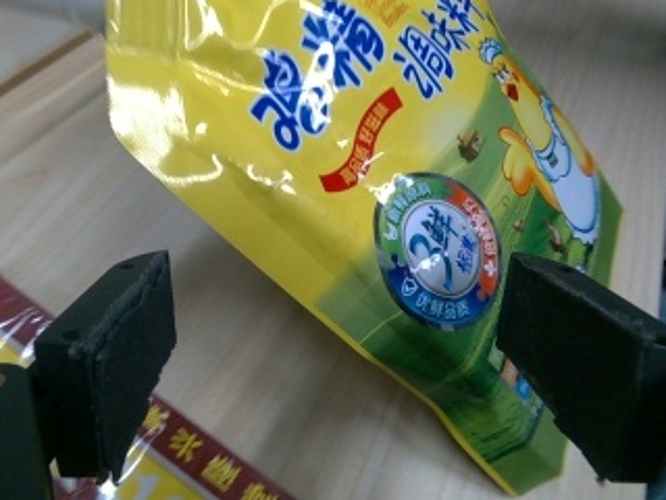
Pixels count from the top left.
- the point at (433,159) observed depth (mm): 128
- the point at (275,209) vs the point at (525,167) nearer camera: point at (275,209)
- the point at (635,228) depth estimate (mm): 215
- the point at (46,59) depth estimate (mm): 192
